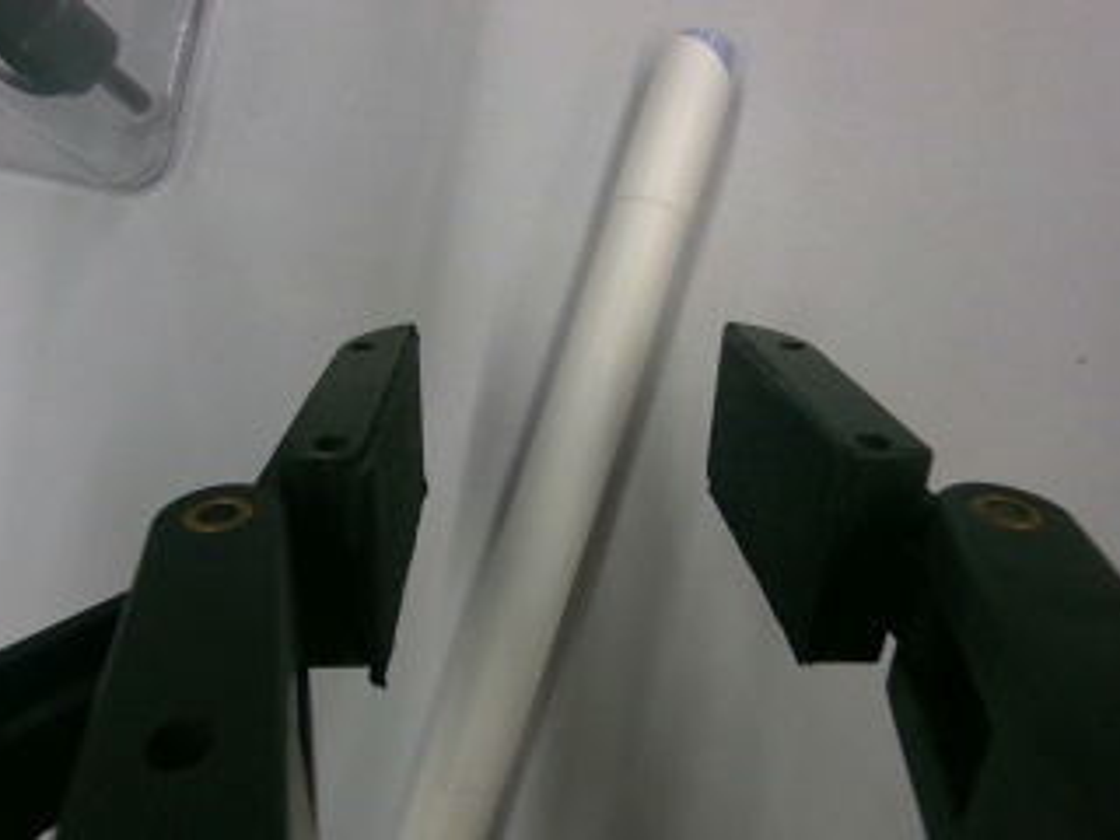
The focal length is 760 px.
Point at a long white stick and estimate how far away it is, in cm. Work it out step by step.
Location: (516, 610)
Edges: (537, 428), (613, 453)
Apparent size = √((613 - 537)² + (453 - 428)²) = 80 px
True size ≈ 1.2 cm
Distance from the camera = focal length × true size / apparent size = 760 × 1.2 / 80 = 11.4 cm
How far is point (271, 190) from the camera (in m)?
0.13
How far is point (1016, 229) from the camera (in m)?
0.12
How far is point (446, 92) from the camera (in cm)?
12.8
